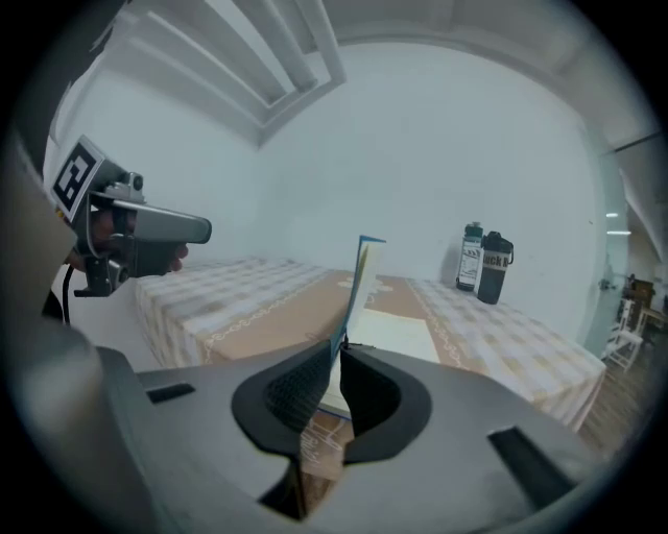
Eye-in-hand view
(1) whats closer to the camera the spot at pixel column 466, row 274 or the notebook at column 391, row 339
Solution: the notebook at column 391, row 339
